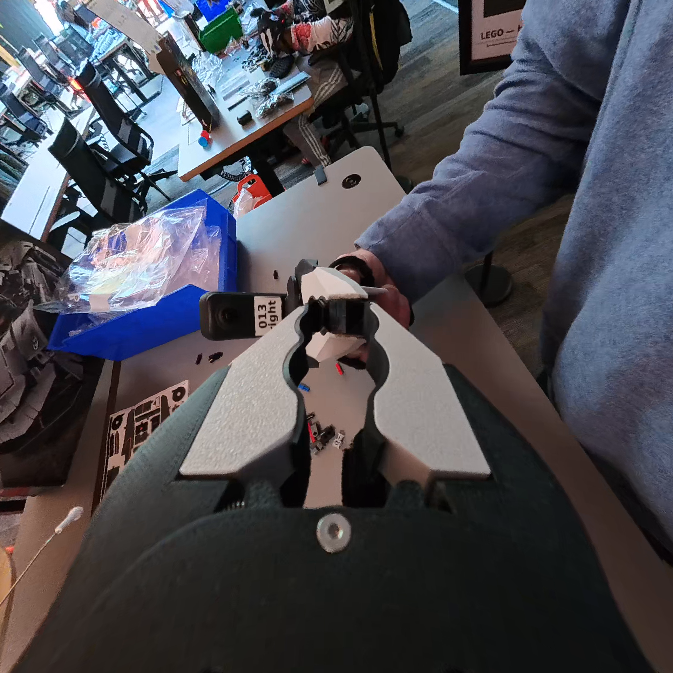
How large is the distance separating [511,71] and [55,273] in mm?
702

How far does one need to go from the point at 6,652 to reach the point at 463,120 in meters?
2.696

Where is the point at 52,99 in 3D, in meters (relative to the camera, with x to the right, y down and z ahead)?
(-4.656, -3.876, 4.622)

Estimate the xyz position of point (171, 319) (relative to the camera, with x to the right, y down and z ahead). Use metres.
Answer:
(-0.255, -0.026, 0.436)

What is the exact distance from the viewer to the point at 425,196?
0.280 m

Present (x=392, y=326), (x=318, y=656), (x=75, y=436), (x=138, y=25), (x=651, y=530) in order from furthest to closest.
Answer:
1. (x=138, y=25)
2. (x=75, y=436)
3. (x=651, y=530)
4. (x=392, y=326)
5. (x=318, y=656)

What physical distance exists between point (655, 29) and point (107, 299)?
57.3 centimetres

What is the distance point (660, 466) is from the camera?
168mm

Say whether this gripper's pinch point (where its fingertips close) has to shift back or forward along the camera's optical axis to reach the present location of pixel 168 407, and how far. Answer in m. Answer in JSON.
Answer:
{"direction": "forward", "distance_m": 0.282}

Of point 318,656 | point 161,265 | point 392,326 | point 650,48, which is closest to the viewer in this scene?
point 318,656

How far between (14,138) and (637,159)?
7.250m

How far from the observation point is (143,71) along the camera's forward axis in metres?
4.794

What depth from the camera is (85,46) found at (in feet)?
13.967

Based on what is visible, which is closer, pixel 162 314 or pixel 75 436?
pixel 162 314

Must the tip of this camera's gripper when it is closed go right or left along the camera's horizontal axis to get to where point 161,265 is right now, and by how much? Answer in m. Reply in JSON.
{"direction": "left", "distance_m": 0.252}

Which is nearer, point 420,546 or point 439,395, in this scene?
point 420,546

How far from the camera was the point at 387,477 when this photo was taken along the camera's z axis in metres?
0.074

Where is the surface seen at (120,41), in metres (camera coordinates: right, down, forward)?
(-2.994, -4.092, 3.912)

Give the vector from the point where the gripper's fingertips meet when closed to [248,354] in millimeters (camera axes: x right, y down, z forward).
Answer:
(-31, 22, -54)

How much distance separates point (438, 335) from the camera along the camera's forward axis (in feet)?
1.083

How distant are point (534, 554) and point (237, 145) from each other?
1.699 meters

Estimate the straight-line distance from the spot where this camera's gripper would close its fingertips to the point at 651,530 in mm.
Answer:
310

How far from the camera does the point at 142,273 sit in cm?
41.0

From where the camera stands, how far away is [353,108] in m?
2.228

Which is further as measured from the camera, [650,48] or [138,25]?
[138,25]

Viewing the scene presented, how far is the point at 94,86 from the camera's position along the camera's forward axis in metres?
2.195

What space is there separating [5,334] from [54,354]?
6.4 cm
